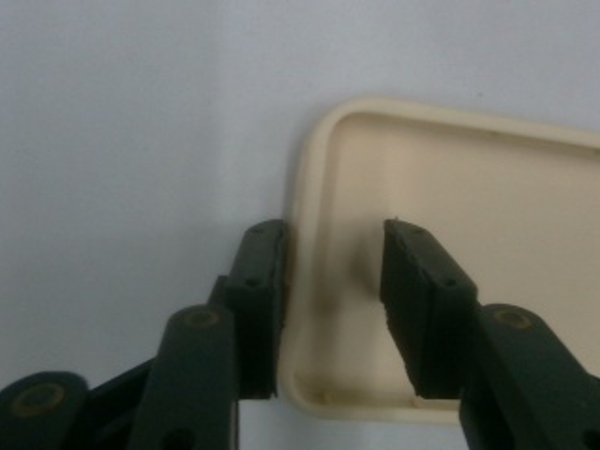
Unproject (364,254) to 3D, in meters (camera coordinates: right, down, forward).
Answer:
(0.018, 0.008, 0.114)

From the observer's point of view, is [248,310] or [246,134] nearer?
[248,310]

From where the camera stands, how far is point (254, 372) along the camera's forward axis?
6.9 cm

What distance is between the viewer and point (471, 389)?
0.066 metres

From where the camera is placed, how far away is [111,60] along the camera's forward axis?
100 millimetres

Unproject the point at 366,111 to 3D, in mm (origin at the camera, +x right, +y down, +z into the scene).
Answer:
(17, -30, 106)

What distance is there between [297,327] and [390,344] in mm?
29

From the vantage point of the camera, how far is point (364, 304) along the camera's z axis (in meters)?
0.117

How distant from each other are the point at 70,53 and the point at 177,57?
2.5 centimetres

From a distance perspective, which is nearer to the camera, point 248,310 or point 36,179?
point 248,310

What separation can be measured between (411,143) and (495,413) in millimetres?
72

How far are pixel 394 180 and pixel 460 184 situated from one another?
1.9 centimetres

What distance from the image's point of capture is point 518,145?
11.6cm

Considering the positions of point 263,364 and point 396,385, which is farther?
point 396,385

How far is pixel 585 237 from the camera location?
12.3 centimetres

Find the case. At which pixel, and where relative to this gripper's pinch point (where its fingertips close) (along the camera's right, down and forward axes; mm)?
[503, 233], offset (52, -4, 7)

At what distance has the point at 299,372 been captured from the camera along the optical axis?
0.117 meters

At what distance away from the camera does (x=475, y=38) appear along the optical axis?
0.361 feet
